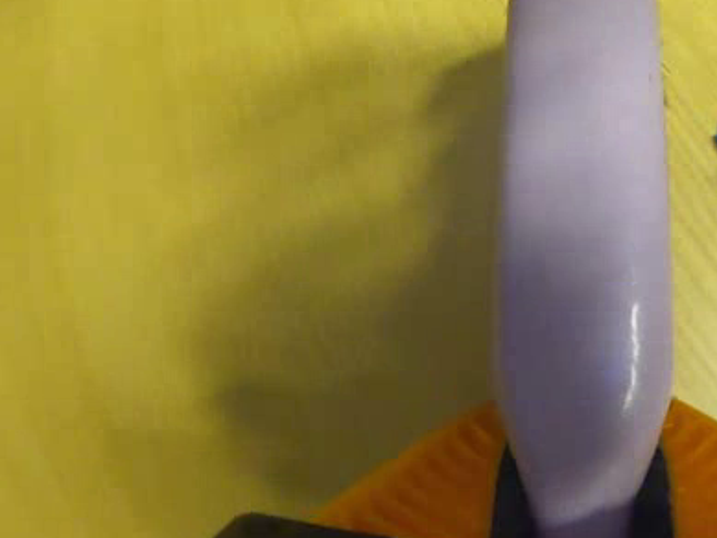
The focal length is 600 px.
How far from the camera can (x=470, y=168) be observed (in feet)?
0.639

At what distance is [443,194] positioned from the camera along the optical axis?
0.197 m

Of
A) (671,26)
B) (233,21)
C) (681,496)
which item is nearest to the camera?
(681,496)

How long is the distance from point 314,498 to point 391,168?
0.136 metres

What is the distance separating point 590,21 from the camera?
0.103m

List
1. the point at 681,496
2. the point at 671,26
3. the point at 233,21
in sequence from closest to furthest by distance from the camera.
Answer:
the point at 681,496 → the point at 671,26 → the point at 233,21

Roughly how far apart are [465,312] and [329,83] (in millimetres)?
113

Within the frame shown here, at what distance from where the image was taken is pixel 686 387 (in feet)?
0.519

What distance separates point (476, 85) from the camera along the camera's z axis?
7.88 inches

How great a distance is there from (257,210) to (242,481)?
4.51 inches

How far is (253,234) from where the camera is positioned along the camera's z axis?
0.221 metres

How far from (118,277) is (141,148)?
0.209ft

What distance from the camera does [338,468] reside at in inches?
7.70

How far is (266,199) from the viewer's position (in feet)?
0.726

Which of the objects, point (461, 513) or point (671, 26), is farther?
point (671, 26)

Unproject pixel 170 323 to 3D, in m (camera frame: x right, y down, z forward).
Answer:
(-0.075, 0.027, 0.226)

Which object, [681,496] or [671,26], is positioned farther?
[671,26]

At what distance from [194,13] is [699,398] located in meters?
0.280

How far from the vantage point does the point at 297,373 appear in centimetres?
20.6

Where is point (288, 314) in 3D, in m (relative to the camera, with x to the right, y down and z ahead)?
(-0.026, 0.019, 0.211)

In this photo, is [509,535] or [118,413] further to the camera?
[118,413]

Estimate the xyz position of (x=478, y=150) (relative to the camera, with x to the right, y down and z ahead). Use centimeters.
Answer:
(4.1, -4.6, 19.5)

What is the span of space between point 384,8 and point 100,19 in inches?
6.96
